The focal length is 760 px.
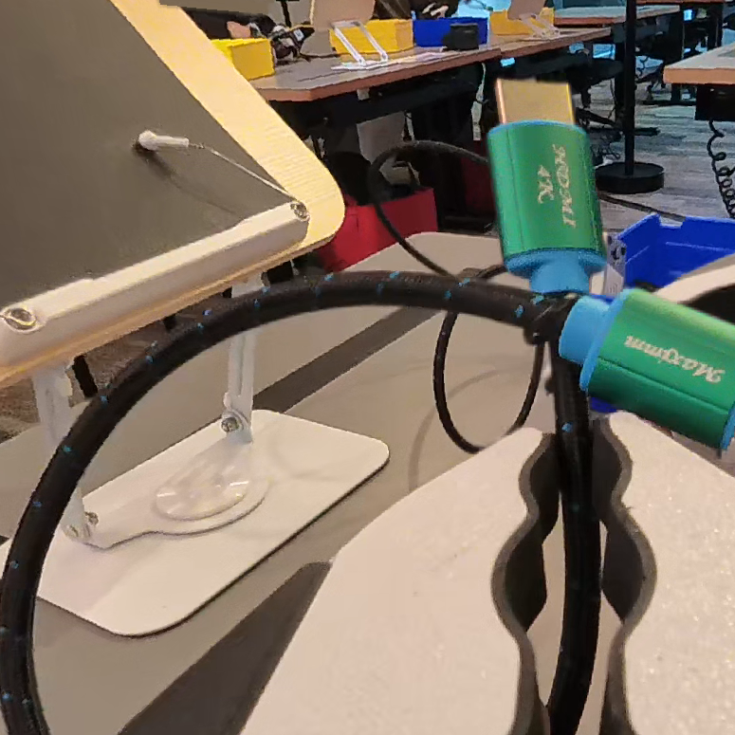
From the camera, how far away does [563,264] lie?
13.6 centimetres

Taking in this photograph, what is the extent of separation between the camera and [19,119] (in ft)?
1.64

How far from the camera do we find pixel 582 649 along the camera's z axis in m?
0.12

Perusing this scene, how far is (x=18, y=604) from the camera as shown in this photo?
0.18m

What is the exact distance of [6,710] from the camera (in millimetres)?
173

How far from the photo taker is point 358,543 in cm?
9.8
